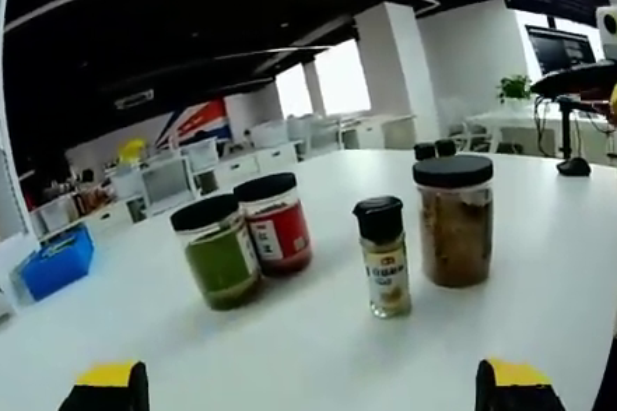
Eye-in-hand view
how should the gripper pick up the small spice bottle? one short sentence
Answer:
Grip it gently around the middle of its body and lift straight up.
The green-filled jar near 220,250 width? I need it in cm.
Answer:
~7.7 cm
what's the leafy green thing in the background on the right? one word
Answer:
Plant
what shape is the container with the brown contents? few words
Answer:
Upright cylinder
